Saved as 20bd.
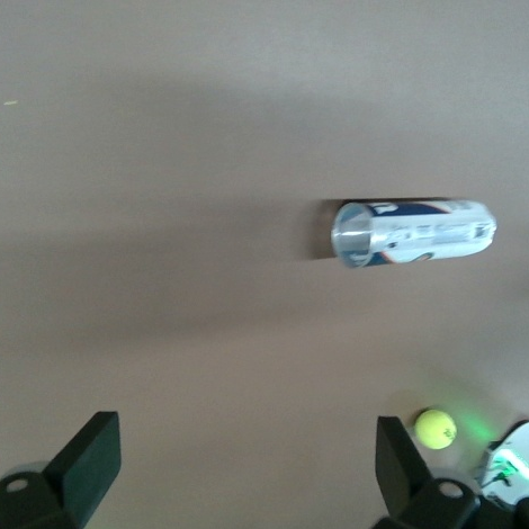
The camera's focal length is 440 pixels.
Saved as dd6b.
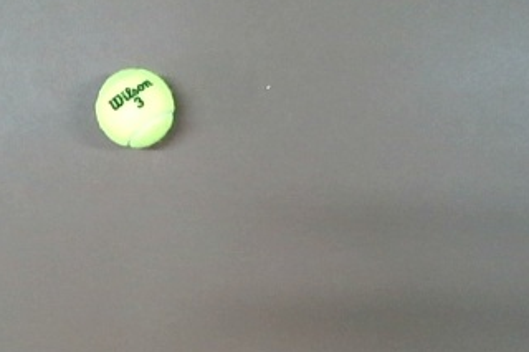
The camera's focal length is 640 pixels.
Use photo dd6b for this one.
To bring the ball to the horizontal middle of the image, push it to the right.
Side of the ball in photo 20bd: right.
